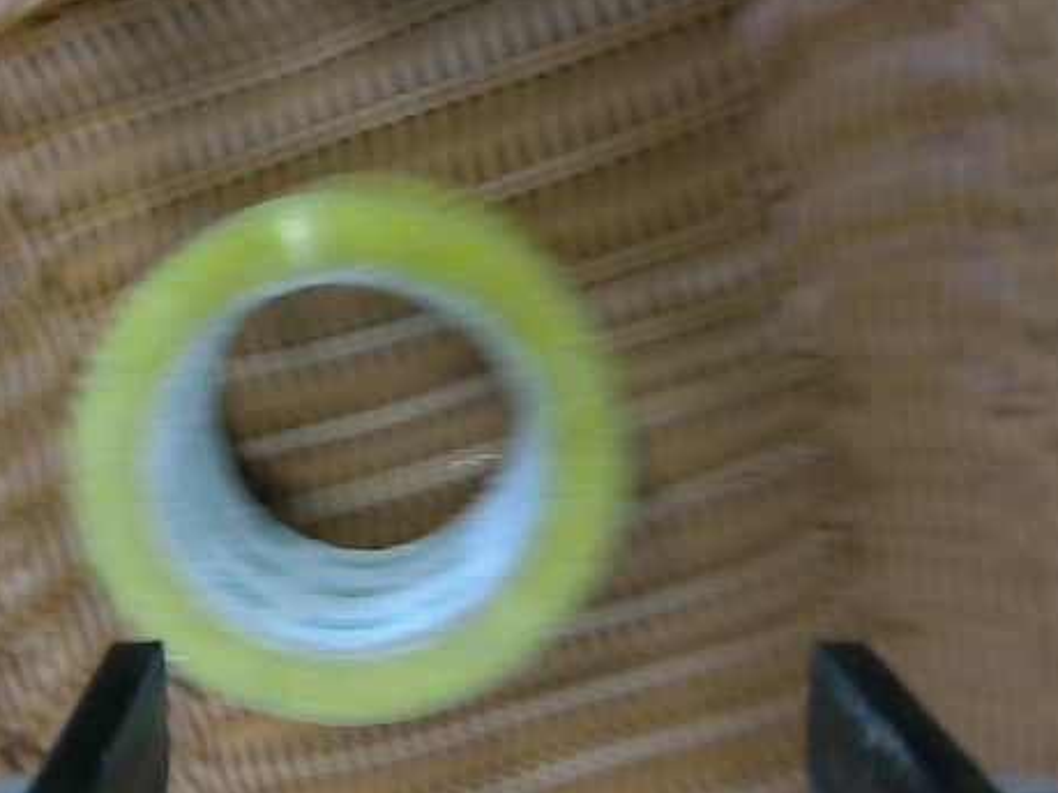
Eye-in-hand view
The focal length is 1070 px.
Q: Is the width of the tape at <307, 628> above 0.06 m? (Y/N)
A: Y
